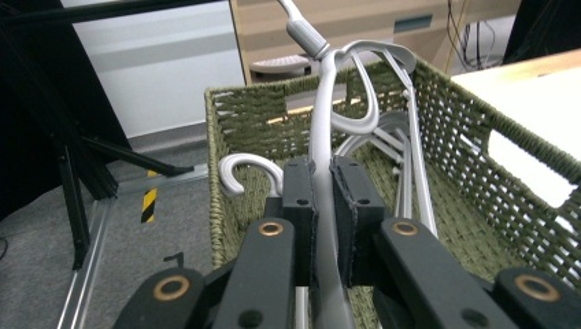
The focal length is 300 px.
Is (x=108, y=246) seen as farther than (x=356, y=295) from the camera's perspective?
Yes

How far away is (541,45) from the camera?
137.3cm

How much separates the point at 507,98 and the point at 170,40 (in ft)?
4.001

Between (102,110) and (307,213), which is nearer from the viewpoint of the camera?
(307,213)

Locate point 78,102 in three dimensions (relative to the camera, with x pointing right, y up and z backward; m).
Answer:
(-0.776, 0.228, -1.077)

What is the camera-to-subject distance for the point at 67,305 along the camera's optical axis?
3.149 ft

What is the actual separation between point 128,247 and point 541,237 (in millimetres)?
1214

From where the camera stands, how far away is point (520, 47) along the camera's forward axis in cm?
142.3

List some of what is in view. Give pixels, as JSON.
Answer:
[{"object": "grey plastic hanger", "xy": [322, 137]}]

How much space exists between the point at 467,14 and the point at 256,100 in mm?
1695

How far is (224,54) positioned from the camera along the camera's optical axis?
4.406 ft

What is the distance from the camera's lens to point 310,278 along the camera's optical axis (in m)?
0.082

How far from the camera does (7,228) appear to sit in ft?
4.051

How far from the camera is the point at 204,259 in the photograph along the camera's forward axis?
1039 millimetres

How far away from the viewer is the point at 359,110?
1.312 feet

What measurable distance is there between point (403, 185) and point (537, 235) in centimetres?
12.3

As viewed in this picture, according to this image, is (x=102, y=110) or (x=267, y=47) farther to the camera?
(x=267, y=47)

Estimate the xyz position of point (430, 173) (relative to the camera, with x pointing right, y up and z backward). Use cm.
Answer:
(17.2, -1.1, -36.5)
